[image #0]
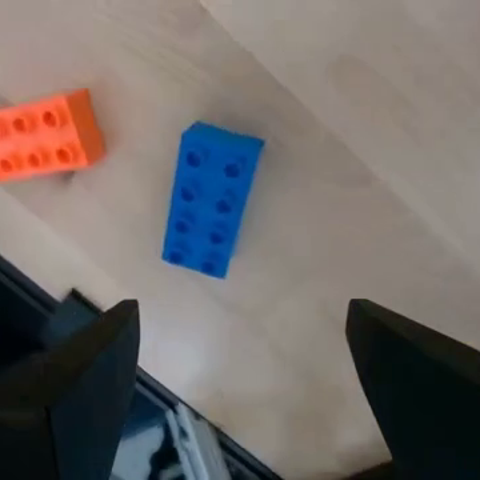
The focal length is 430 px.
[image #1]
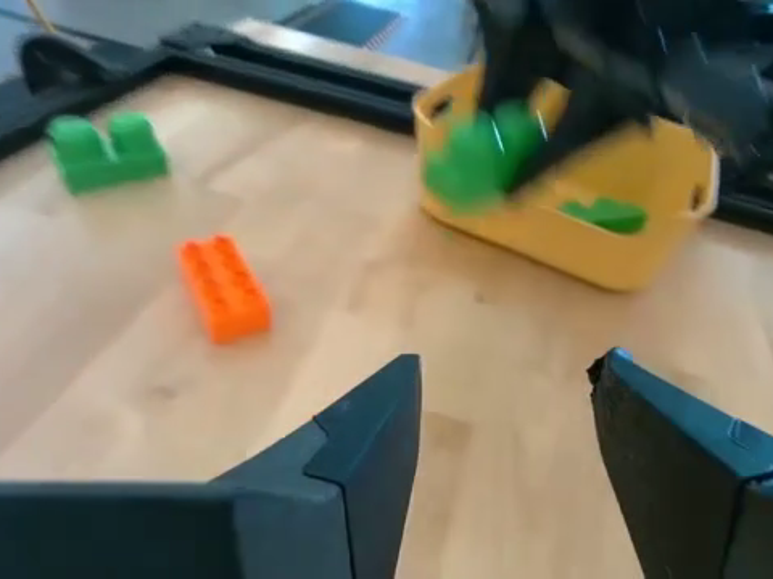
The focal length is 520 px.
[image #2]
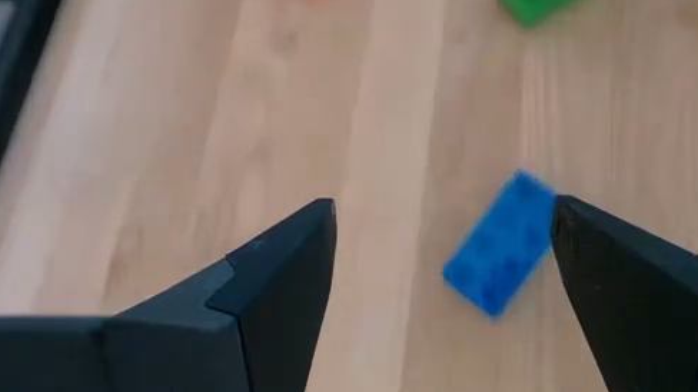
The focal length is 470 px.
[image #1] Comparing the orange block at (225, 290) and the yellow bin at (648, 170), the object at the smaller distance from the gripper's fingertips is the orange block.
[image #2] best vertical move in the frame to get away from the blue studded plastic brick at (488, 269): up
